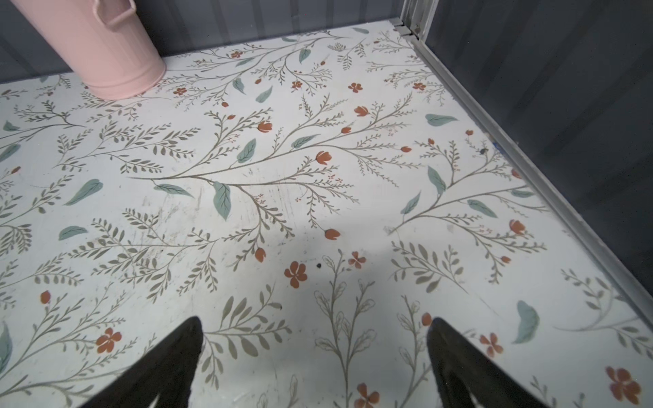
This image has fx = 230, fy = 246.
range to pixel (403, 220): 7.4 in
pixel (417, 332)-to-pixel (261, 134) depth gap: 3.7 in
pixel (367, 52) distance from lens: 12.6 in
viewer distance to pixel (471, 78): 11.2 in
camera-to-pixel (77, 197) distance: 8.1 in
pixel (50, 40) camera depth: 9.0 in
